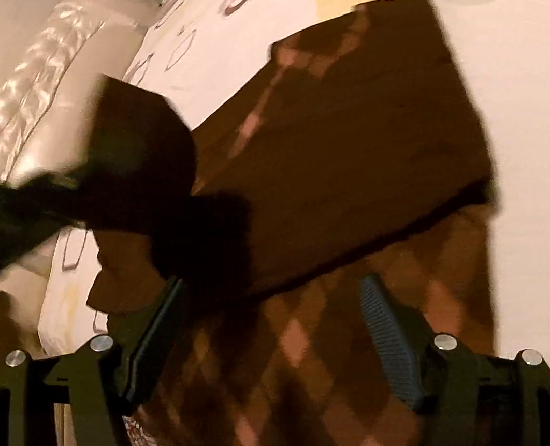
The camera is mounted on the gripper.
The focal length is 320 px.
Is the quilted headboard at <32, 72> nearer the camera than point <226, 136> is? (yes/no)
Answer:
No
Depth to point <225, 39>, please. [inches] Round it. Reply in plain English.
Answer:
Point <225, 39> appears at a camera distance of 18 inches.
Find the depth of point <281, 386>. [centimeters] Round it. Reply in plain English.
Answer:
The camera is separated from point <281, 386> by 16 centimeters.
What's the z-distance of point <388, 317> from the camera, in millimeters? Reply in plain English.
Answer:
The z-distance from the camera to point <388, 317> is 88 millimeters.
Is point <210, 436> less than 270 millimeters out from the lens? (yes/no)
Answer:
Yes
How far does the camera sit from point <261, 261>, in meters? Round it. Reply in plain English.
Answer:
Relative to the camera, point <261, 261> sits at a depth of 0.20 meters.
